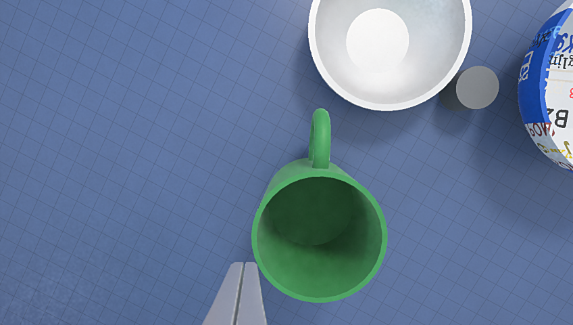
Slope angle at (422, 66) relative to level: 36 deg
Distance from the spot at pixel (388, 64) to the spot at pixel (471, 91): 6.2cm
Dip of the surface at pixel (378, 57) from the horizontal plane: 0 deg
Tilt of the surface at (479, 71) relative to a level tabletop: 0 deg
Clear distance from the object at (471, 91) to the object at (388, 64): 0.7cm
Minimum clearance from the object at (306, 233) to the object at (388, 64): 1.7cm
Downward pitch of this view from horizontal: 84 deg
